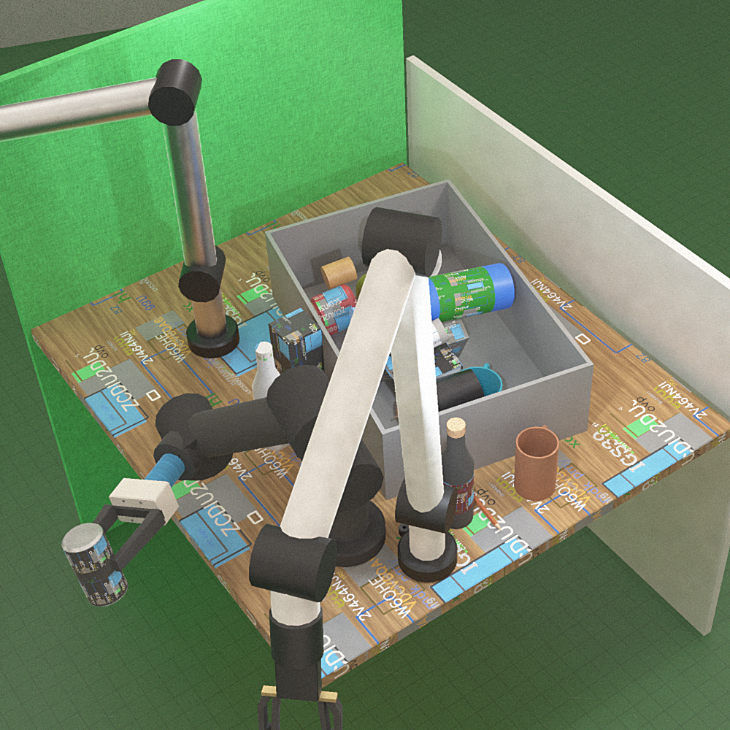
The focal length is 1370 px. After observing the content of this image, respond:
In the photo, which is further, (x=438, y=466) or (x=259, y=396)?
(x=259, y=396)

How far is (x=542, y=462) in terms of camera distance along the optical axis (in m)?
2.318

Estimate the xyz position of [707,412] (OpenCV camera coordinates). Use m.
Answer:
(0.631, 0.088, 2.521)

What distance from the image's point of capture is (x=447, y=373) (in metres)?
2.503

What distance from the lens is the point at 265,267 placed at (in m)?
2.879

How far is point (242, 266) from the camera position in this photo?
113.57 inches

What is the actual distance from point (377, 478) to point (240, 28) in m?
0.988

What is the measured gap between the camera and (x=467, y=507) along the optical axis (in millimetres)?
2321

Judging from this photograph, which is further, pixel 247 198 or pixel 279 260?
pixel 247 198

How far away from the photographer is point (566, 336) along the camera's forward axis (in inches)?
96.09

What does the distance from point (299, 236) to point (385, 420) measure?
438 mm

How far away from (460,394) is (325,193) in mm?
824

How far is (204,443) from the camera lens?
2.268 meters

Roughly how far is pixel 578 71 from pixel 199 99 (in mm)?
2230

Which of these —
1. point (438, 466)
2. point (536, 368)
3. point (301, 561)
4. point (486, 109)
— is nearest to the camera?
point (301, 561)

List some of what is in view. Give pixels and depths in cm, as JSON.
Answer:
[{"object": "pencil", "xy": [486, 512], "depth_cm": 236.3}, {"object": "jar", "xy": [334, 308], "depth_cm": 264.3}]

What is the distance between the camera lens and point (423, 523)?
7.151ft

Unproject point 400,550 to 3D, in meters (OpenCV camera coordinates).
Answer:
(0.059, 0.310, 2.279)
